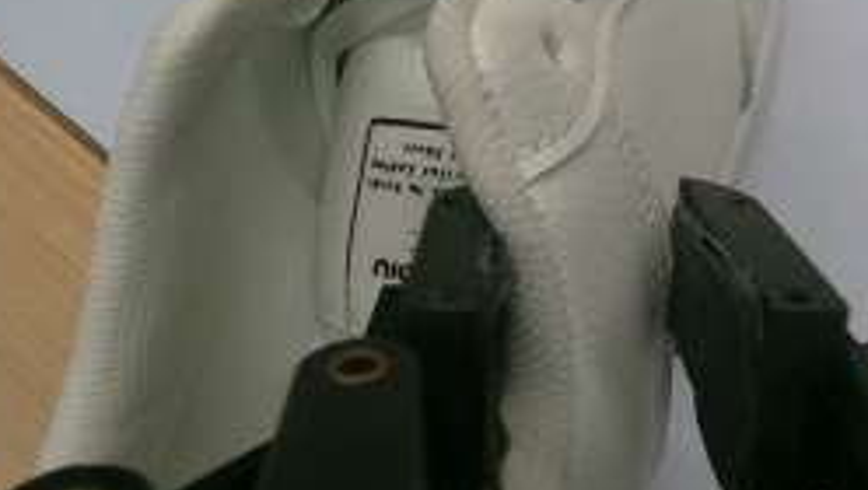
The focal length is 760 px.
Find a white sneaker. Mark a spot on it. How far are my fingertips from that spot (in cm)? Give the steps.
Where the fingertips would meet: at (583, 243), depth ≈ 11.2 cm
White sneaker: at (547, 26), depth ≈ 9.0 cm
Forward = object depth − fingertip depth = 9.0 − 11.2 = -2.2 cm
Right of the fingertips ≈ -0.6 cm
Down from the fingertips ≈ -2.7 cm
Distance = √(forward² + right² + down²) = √((-2.2)² + (-0.6)² + (-2.7)²) = 3.5 cm
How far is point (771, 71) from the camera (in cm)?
19.6
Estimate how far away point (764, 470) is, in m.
0.076
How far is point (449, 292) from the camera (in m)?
0.075
